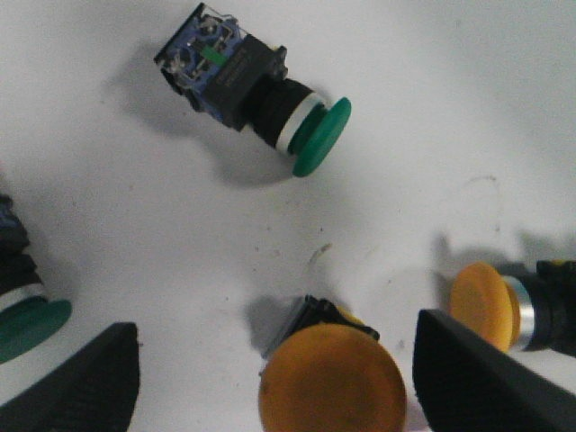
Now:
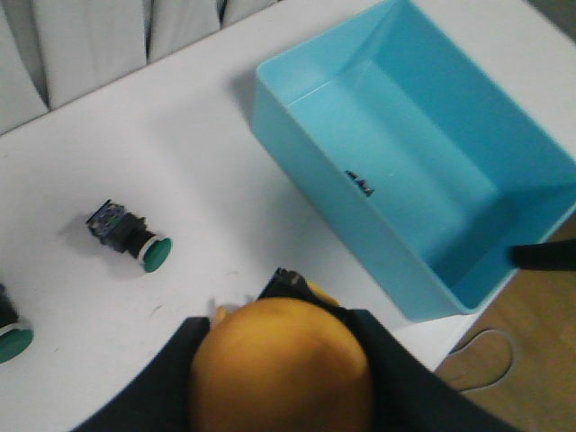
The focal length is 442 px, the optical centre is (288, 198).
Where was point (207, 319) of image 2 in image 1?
on the gripper
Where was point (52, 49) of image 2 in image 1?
out of view
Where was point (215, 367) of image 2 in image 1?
moved
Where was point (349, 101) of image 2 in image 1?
out of view
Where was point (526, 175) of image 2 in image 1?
out of view
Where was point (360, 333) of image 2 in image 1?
on the gripper
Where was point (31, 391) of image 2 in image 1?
hidden
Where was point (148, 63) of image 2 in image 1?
out of view
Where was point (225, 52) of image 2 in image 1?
out of view
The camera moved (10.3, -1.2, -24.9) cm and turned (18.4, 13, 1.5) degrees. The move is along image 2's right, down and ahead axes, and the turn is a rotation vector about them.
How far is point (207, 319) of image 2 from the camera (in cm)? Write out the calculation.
Same point in image 1: it moves with the camera, so can't triangulate
Depth by eye ≈ 12.2 cm
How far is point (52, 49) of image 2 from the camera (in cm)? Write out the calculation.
Same point in image 1: out of view, so can't triangulate
Depth by eye ≈ 42.7 cm
